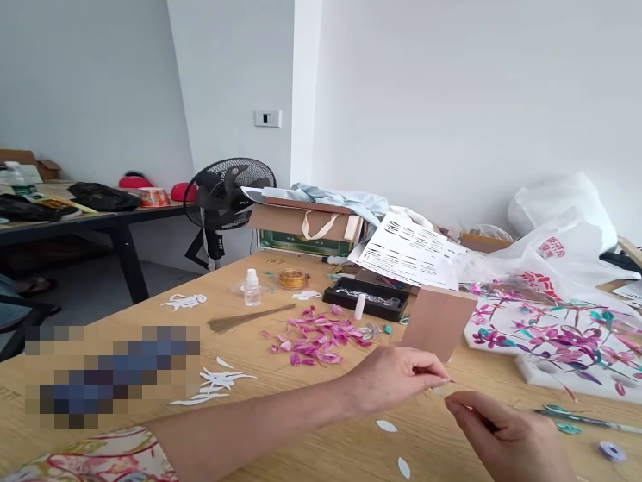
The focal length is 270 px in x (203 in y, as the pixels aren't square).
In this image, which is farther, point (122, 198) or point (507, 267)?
point (122, 198)

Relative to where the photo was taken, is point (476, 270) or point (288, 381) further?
point (476, 270)

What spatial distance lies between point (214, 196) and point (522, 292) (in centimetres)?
109.0

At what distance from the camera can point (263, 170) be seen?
116.2 cm

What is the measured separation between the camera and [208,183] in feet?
3.484

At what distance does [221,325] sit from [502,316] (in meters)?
0.516

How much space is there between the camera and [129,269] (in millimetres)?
1275

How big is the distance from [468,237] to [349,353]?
62.7cm

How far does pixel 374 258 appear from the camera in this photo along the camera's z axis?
0.635m

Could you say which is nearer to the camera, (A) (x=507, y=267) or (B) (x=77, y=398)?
(B) (x=77, y=398)

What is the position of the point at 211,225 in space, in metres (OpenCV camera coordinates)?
(-0.486, -0.087, 1.248)

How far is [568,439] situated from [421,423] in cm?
16.9

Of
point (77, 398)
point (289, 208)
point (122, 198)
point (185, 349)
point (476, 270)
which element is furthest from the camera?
point (122, 198)

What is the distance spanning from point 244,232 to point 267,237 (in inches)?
23.91

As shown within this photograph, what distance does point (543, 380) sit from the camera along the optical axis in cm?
34.3

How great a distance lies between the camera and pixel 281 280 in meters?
0.613

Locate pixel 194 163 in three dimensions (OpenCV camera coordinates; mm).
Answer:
(-598, -481, 1372)

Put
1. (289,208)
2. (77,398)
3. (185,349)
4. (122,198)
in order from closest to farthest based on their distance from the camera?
1. (77,398)
2. (185,349)
3. (289,208)
4. (122,198)

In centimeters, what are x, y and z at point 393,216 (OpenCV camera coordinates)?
(21.8, -9.6, 80.4)

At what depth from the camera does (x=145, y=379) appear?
1.162 ft

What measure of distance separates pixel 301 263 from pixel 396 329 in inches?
14.54

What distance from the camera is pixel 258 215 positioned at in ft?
2.680

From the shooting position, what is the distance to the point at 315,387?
0.227 meters
